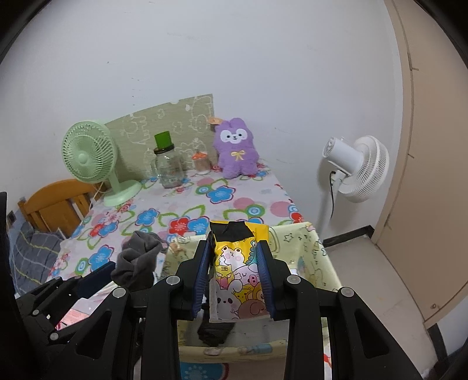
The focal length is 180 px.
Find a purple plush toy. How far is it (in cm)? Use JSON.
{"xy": [233, 143], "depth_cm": 56.7}
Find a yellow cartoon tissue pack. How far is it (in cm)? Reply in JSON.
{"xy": [236, 294], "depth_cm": 10.0}
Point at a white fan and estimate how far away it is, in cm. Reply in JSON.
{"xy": [361, 164], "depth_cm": 54.7}
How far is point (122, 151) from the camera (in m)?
0.629
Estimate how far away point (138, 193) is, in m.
0.602
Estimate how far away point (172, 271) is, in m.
0.204
